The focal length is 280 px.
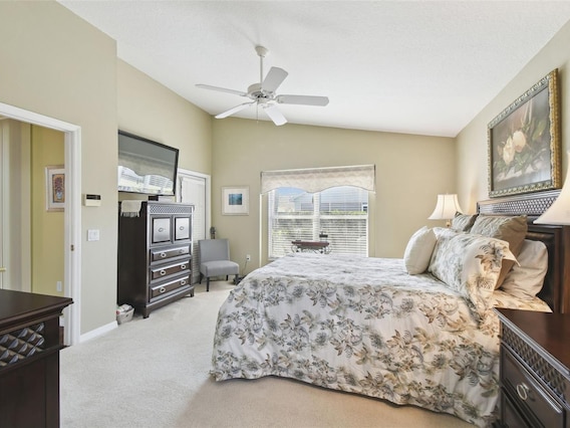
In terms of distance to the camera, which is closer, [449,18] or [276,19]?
[449,18]

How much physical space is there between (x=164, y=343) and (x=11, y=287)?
87.9 inches

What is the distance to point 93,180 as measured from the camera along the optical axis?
2.93 m

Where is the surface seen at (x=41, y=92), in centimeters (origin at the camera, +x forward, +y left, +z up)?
(245, 213, 106)

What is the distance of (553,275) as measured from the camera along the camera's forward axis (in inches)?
70.6

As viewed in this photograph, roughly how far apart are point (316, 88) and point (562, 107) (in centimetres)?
219

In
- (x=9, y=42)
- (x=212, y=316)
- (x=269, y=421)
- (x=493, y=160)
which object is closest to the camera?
(x=269, y=421)

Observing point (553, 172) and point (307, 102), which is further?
point (307, 102)

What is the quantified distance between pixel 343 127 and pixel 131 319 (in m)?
4.11

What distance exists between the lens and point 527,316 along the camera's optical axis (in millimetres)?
1349

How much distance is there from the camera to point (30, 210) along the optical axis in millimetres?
3397

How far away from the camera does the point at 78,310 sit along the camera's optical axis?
8.95 feet

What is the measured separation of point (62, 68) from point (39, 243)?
2066mm

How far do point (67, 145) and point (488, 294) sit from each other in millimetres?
3675

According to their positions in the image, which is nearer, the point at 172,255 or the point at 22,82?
the point at 22,82

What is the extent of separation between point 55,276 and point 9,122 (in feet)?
6.29

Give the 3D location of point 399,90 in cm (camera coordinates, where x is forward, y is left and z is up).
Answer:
(301, -121, 129)

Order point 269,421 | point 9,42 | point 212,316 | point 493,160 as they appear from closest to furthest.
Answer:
point 269,421, point 9,42, point 493,160, point 212,316

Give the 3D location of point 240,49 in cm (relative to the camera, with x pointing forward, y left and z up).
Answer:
(283, 45, 164)

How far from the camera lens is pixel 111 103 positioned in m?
3.14

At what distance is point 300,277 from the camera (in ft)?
7.26

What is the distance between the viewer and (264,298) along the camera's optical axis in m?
2.17

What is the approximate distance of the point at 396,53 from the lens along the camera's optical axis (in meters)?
2.33
